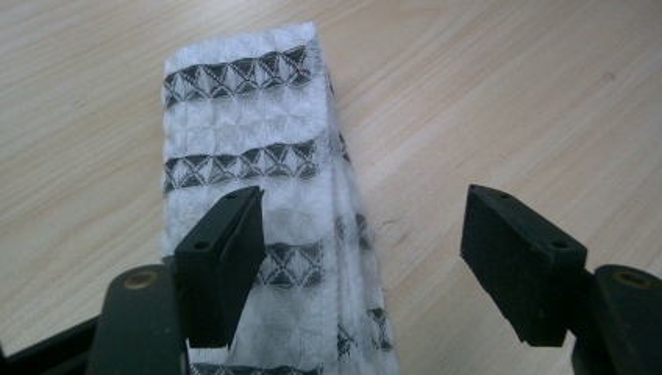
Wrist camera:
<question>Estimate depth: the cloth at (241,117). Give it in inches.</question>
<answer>Around 5.2 inches.</answer>
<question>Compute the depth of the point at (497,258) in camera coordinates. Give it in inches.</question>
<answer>Estimated at 3.1 inches.</answer>
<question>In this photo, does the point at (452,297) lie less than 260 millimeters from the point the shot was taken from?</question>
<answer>Yes</answer>
